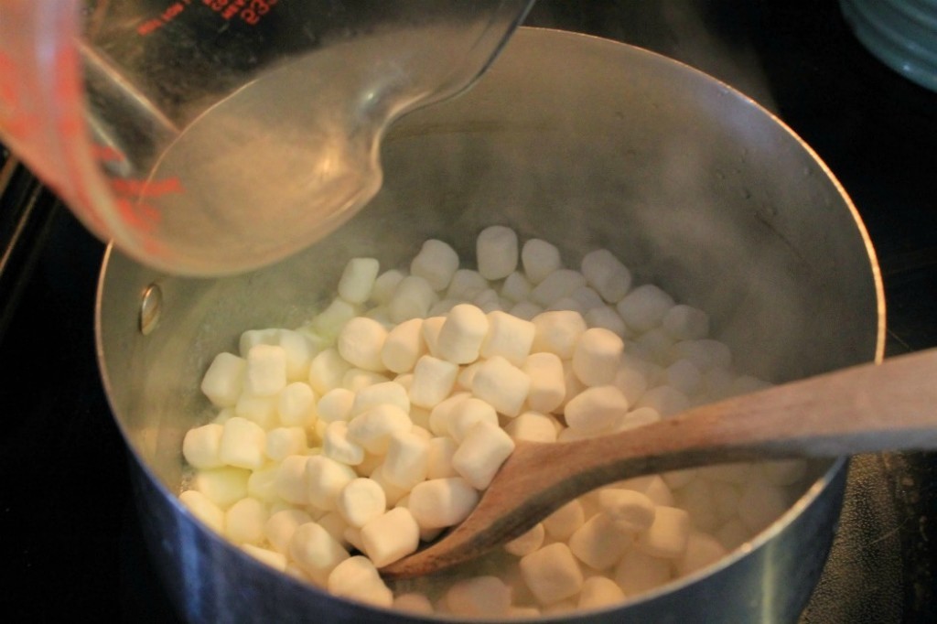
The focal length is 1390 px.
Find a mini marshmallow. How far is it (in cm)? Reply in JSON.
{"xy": [442, 502], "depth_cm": 29.8}
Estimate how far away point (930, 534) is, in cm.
30.2
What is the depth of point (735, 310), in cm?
34.5
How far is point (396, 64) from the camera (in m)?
0.301
